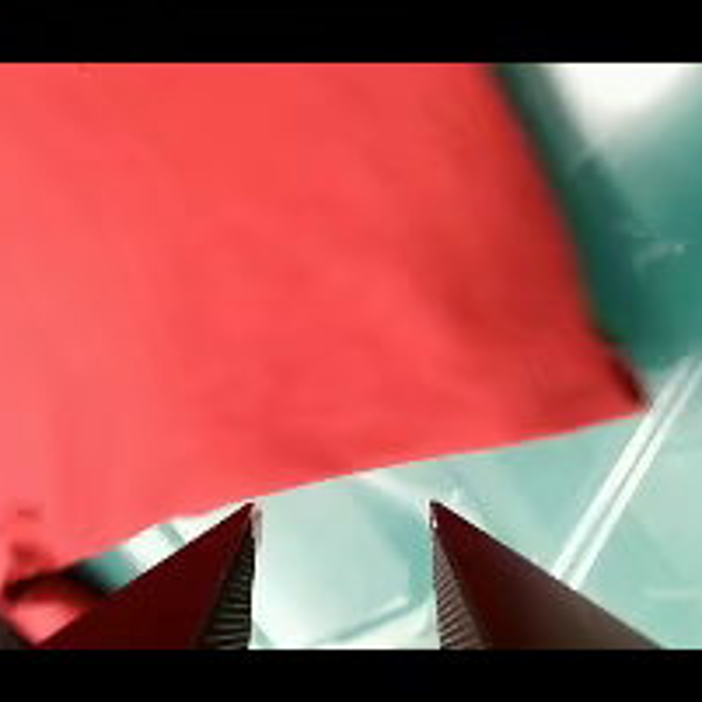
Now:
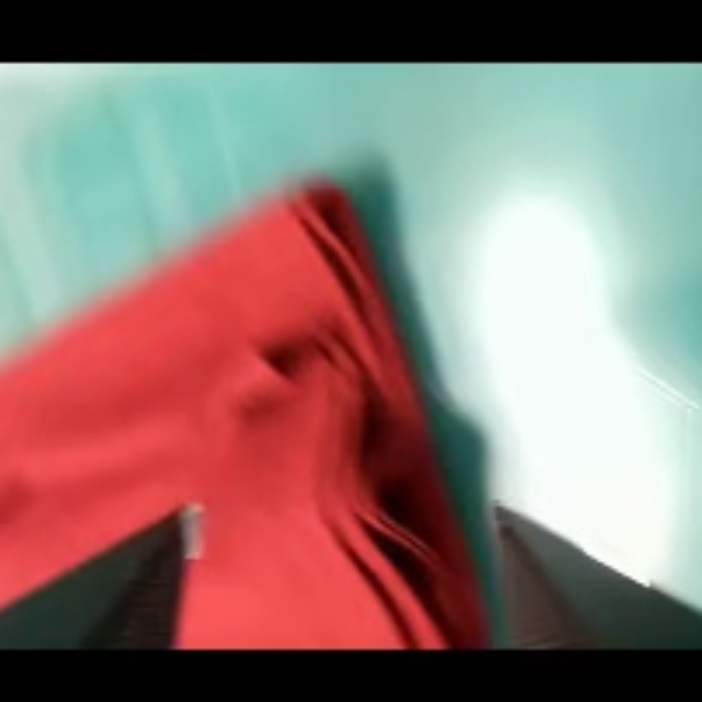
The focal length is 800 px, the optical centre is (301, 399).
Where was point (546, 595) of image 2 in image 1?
on the gripper
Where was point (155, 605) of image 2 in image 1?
on the gripper
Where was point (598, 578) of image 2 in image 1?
on the gripper
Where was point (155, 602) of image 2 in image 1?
on the gripper
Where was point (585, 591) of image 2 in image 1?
on the gripper
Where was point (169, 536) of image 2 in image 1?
on the gripper
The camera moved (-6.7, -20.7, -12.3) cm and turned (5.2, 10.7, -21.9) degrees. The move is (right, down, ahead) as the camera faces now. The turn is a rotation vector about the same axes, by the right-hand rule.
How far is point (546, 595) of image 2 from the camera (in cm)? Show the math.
Match in image 1: it moves with the camera, so can't triangulate
Estimated depth: about 13.4 cm
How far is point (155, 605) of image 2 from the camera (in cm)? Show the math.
Match in image 1: it moves with the camera, so can't triangulate
Estimated depth: about 13.8 cm
